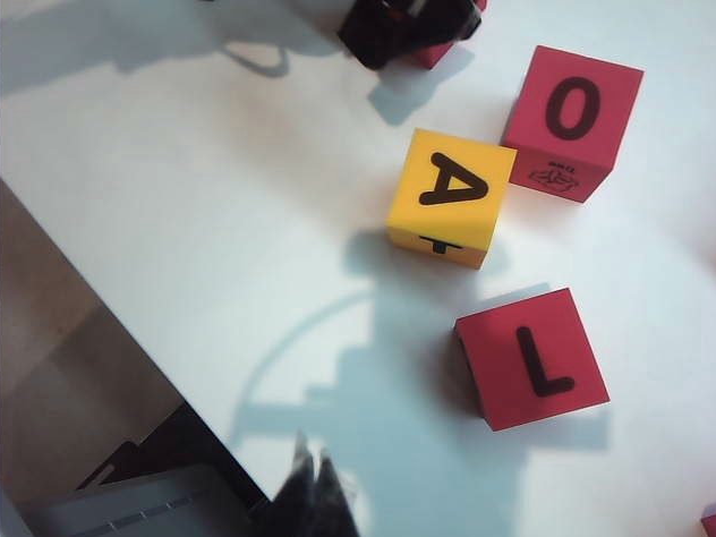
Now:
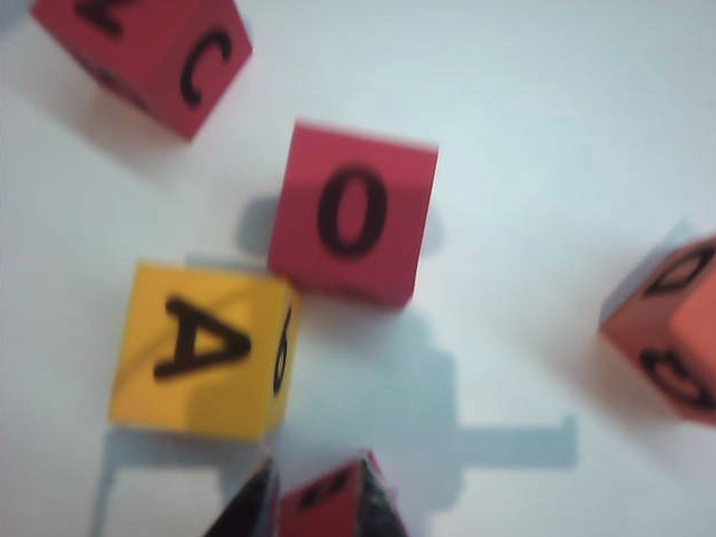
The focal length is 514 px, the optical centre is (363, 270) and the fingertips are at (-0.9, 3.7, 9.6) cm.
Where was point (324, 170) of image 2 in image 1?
[555, 78]
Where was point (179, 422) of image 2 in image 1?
[432, 230]
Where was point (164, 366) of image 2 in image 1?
[427, 193]
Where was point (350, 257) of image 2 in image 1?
[567, 139]
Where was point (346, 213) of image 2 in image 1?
[567, 110]
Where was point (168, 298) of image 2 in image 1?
[433, 155]
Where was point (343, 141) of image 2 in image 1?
[573, 59]
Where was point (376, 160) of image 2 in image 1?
[596, 75]
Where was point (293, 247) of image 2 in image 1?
[525, 128]
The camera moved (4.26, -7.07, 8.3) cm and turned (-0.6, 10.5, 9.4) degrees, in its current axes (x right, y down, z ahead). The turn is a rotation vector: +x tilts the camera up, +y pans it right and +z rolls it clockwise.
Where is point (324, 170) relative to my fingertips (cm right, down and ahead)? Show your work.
Match in image 1: (555, 78)
Lens distortion: small
Corrected for the turn = (555, 78) rotated by (0.6, -10.5, -9.4) degrees = (422, 60)
Parallax in y = 60 - 170 = -110 px
Pixels from centre = 60 - 270 = -210 px
Depth = (focal length * move down - pixels from centre * move ahead) / parallax = (514 * (-7.07) - (-210) * 8.3) / (-110) = (-3633.98 - (-1743)) / (-110) = -1890.98 / (-110) = 17.2 cm
Right of the camera = (x - centre x) * depth / focal length = (324 - 363) * 17.2 / 514 = -1.3 cm
Down from the camera = (y - centre y) * depth / focal length = (170 - 270) * 17.2 / 514 = -3.3 cm
From the fingertips = (right, down, depth) - fingertips = (-1.3, -3.3, 17.2) - (-0.9, 3.7, 9.6) = (-0.4, -7.0, 7.6) cm
Would the fingertips close on that exact spot? no
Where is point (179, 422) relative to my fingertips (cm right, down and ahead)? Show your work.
Match in image 1: (432, 230)
Lens distortion: small
Corrected for the turn = (432, 230) rotated by (0.6, -10.5, -9.4) degrees = (330, 222)
Parallax in y = 222 - 422 = -200 px
Pixels from centre = 222 - 270 = -48 px
Depth = (focal length * move down - pixels from centre * move ahead) / parallax = (514 * (-7.07) - (-48) * 8.3) / (-200) = (-3633.98 - (-398.4)) / (-200) = -3235.58 / (-200) = 16.2 cm
Right of the camera = (x - centre x) * depth / focal length = (179 - 363) * 16.2 / 514 = -5.8 cm
Down from the camera = (y - centre y) * depth / focal length = (422 - 270) * 16.2 / 514 = 4.8 cm
From the fingertips = (right, down, depth) - fingertips = (-5.8, 4.8, 16.2) - (-0.9, 3.7, 9.6) = (-4.9, 1.1, 6.6) cm
Would the fingertips close on that exact spot? no
